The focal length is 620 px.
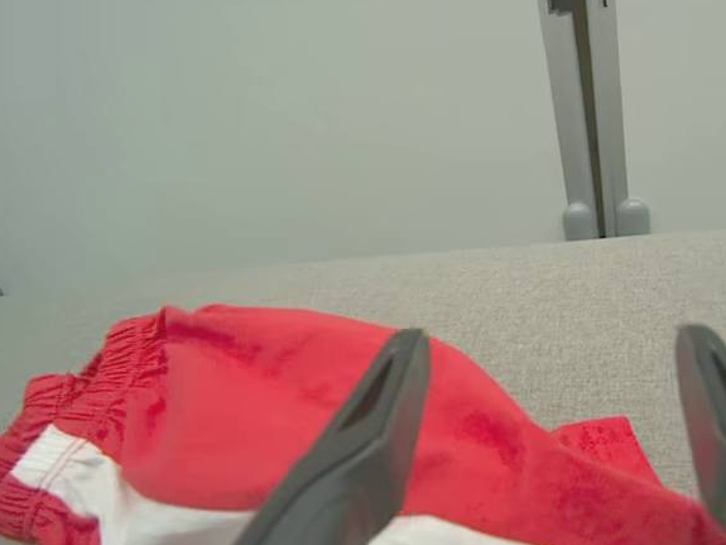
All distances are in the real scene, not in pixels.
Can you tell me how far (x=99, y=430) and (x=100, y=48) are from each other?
0.756m

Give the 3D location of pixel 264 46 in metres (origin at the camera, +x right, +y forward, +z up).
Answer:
(-0.115, 0.827, 0.276)

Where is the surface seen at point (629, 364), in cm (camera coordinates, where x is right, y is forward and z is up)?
(12.5, 27.8, -4.4)

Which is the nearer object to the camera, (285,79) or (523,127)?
(523,127)

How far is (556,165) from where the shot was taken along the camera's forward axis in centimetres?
76.4

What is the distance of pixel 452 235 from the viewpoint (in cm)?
86.0

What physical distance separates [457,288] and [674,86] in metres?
0.451

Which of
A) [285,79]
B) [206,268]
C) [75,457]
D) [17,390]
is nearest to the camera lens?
[75,457]

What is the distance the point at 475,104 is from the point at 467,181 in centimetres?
10.2

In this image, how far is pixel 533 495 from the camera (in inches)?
5.43

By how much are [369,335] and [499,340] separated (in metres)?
0.109

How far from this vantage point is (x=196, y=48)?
86.1 cm

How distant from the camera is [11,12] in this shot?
929mm

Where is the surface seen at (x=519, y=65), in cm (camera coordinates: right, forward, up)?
(18.1, 72.2, 24.4)

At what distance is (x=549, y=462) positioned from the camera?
142 millimetres

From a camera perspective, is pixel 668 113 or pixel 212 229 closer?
pixel 668 113

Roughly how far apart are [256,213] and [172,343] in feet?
2.188

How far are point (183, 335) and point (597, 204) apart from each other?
618 mm

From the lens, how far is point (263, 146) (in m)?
0.899

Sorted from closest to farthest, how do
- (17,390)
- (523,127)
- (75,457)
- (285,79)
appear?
1. (75,457)
2. (17,390)
3. (523,127)
4. (285,79)

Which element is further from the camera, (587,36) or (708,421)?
(587,36)

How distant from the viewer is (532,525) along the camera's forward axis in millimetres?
135

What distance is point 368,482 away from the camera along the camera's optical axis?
8.3 cm
